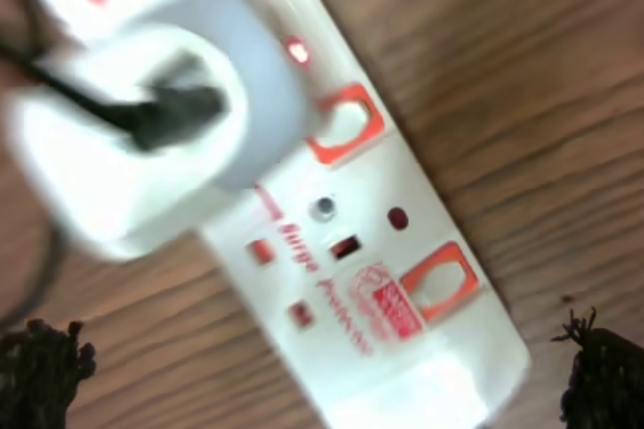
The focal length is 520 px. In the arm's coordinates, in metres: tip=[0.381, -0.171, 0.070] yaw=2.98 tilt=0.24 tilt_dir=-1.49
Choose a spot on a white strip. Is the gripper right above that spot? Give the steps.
White strip: pixel (364, 280)
Going straight down, the gripper lands at: (339, 250)
Error right in the image ≈ 0.007 m
Error up in the image ≈ -0.008 m
Image right, in the arm's axes = (cos(yaw), sin(yaw)) = (cos(2.98), sin(2.98)) = (-0.987, 0.161)
Image up, in the arm's axes = (-sin(yaw), cos(yaw)) = (-0.161, -0.987)
Move = error right × image right + error up × image up = 0.007 × (-0.987, 0.161) + (-0.008) × (-0.161, -0.987) = (-0.006, 0.009) m
Goal = tip + move = (0.381, -0.171) + (-0.006, 0.009) = (0.375, -0.162) m
Distance to move = √((-0.006)² + 0.009²) = 0.011 m
Lined up (within 0.02 m)? 0.011 < 0.02, so yes
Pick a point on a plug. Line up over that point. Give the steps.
Plug: pixel (148, 122)
Going straight down, the gripper lands at: (339, 250)
Error right in the image ≈ -0.031 m
Error up in the image ≈ 0.043 m
Image right, in the arm's axes = (cos(yaw), sin(yaw)) = (cos(2.98), sin(2.98)) = (-0.987, 0.161)
Image up, in the arm's axes = (-sin(yaw), cos(yaw)) = (-0.161, -0.987)
Move = error right × image right + error up × image up = -0.031 × (-0.987, 0.161) + 0.043 × (-0.161, -0.987) = (0.024, -0.047) m
Goal = tip + move = (0.381, -0.171) + (0.024, -0.047) = (0.405, -0.218) m
Distance to move = √(0.024² + (-0.047)²) = 0.053 m
Lined up already (within 0.02 m)? 0.053 ≥ 0.02, so no
